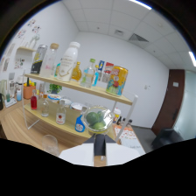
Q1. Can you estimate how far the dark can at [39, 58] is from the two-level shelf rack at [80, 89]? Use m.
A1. about 0.251 meters

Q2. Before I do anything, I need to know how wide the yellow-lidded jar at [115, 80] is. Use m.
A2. about 0.049 meters

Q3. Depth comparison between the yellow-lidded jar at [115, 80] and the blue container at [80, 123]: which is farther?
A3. the blue container

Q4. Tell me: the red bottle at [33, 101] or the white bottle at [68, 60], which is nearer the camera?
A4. the white bottle

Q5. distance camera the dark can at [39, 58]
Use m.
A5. about 0.220 meters

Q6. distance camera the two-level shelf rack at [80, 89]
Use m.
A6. about 0.214 meters

